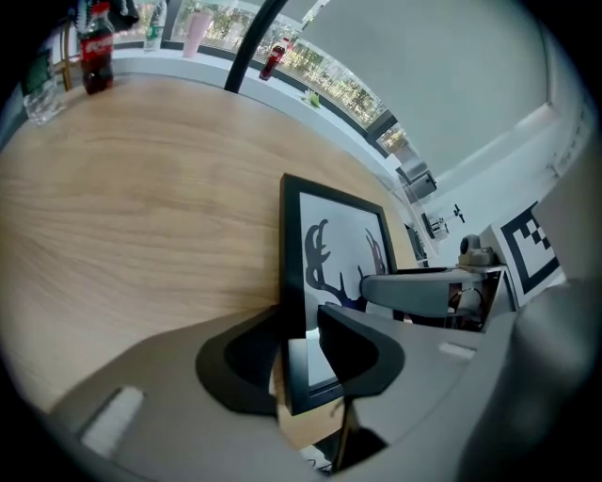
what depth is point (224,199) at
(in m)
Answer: about 0.112 m
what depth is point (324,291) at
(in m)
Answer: about 0.114 m
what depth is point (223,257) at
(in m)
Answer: about 0.096 m
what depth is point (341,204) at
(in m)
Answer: about 0.143 m
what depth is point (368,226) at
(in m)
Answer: about 0.151 m
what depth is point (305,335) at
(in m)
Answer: about 0.096 m
